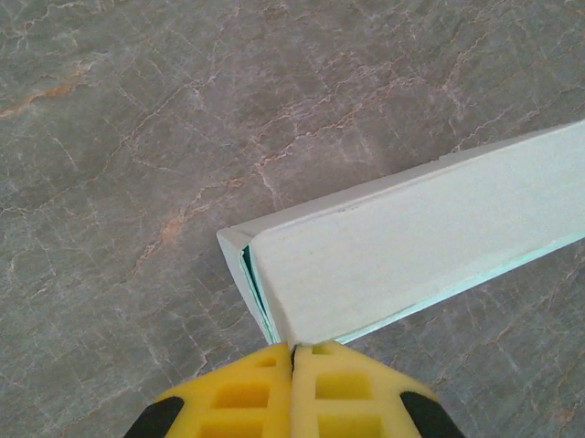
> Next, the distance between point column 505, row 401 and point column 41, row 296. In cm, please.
approx. 28.7 centimetres
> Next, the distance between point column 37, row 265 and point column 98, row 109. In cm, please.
approx. 9.1 centimetres
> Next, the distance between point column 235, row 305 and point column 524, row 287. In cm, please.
approx. 19.8 centimetres
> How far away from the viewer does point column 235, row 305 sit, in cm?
approx. 20.6 centimetres
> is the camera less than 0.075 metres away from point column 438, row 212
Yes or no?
no
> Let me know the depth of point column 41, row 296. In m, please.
approx. 0.186 metres
